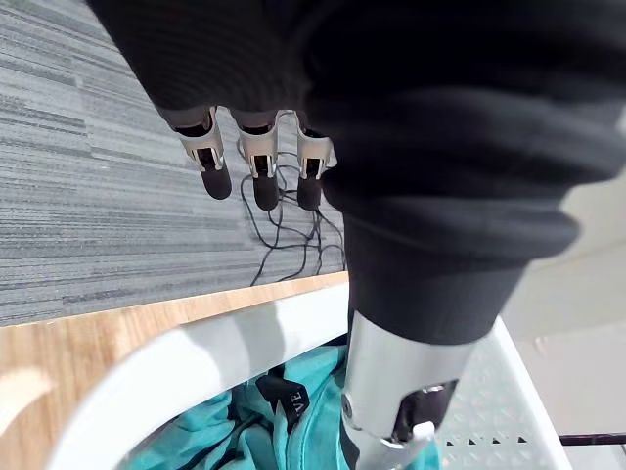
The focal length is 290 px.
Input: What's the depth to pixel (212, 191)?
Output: 7 inches
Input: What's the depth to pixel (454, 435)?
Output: 9 inches
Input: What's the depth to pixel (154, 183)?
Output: 32 inches
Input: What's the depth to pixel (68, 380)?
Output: 5 inches
